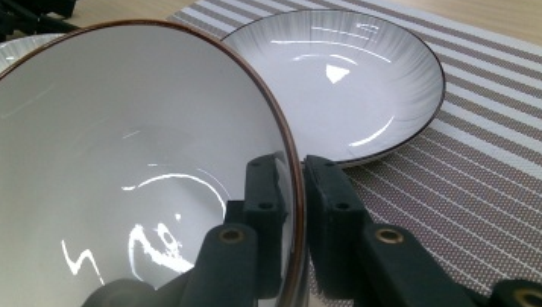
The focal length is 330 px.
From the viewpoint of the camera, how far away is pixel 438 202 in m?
0.207

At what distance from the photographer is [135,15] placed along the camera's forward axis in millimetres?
394

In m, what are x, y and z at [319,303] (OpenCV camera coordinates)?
(0.026, 0.079, 0.173)

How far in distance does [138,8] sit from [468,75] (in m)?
0.371

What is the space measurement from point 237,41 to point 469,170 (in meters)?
0.208

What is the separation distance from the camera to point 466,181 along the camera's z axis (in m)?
0.216

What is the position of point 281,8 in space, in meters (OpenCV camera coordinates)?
(0.012, -0.164, 0.377)

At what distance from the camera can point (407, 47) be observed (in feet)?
0.885

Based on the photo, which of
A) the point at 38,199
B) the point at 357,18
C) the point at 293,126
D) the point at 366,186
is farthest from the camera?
the point at 357,18

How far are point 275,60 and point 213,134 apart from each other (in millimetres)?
157

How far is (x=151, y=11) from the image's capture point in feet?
1.307

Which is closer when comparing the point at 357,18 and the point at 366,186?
the point at 366,186

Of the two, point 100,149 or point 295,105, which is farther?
point 295,105

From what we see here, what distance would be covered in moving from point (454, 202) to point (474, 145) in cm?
5.4

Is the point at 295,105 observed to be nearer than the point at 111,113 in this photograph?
No

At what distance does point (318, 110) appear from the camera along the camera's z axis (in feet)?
0.853

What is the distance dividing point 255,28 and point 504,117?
213 millimetres

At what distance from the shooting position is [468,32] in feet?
1.056

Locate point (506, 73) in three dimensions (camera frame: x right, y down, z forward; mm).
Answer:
(195, -66, 280)

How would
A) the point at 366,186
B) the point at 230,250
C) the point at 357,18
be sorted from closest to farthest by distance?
the point at 230,250, the point at 366,186, the point at 357,18

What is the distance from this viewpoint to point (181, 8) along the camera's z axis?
0.398 metres

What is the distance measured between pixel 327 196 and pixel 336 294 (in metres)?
0.023

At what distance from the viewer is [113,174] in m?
0.176
